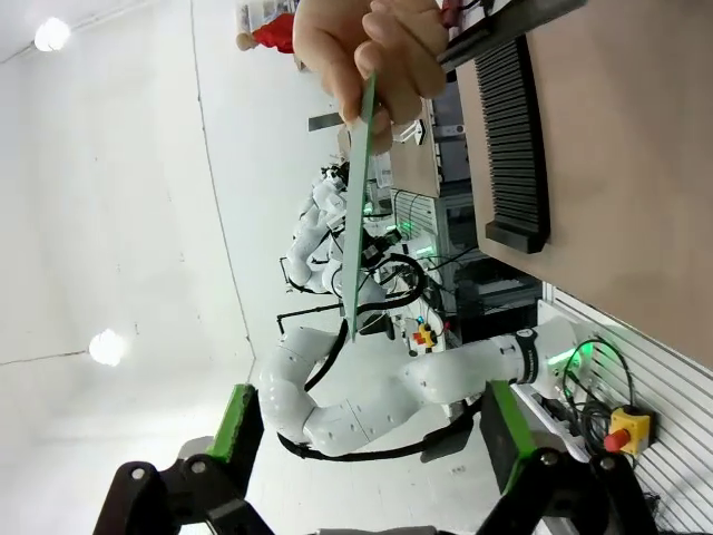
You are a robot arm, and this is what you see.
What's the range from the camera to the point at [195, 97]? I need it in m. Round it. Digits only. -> 4.43
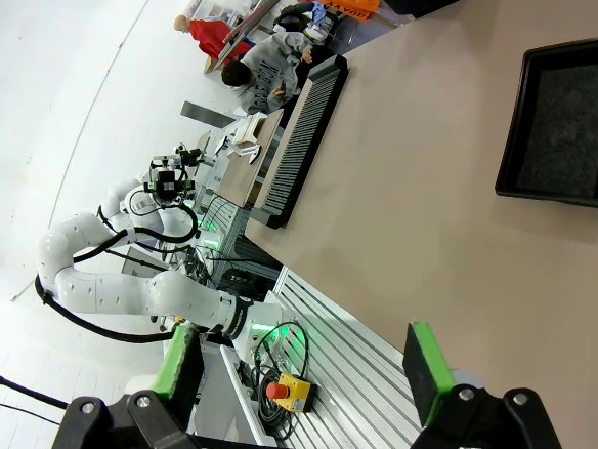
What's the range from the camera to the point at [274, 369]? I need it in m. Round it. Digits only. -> 0.95
